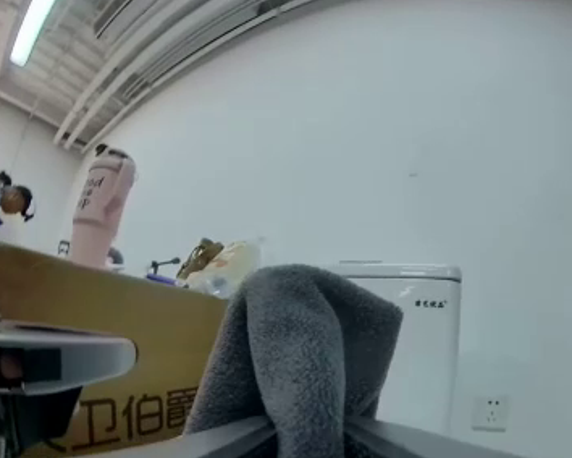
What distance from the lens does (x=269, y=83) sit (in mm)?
1214

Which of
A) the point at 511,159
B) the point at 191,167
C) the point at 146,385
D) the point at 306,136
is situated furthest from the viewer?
the point at 191,167

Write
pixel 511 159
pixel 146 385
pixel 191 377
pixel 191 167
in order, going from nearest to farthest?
pixel 146 385 → pixel 191 377 → pixel 511 159 → pixel 191 167

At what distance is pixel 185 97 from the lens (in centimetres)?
164.2

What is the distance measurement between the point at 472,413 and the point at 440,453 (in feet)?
1.941

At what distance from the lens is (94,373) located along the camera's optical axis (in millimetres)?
109

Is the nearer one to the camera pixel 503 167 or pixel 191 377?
pixel 191 377

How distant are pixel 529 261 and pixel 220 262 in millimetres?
791

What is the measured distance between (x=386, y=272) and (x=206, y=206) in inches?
33.35

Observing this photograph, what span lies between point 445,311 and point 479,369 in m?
0.279

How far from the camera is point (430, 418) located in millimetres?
254

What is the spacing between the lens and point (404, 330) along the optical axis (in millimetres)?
330

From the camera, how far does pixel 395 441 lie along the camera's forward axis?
0.181 feet

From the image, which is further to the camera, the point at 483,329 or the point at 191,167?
the point at 191,167

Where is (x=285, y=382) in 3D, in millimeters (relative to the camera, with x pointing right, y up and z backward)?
(-1, -55, -77)

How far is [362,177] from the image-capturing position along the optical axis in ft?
2.452

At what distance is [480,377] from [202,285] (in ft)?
2.182

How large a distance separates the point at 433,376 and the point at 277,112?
3.627 feet

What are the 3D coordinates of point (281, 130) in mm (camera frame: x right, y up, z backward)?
(-19, 401, -1010)

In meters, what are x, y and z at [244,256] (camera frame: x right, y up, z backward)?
(-0.117, -0.075, -0.688)

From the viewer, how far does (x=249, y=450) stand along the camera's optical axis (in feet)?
0.185

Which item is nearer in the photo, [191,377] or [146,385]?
[146,385]

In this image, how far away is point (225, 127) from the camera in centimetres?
122.0
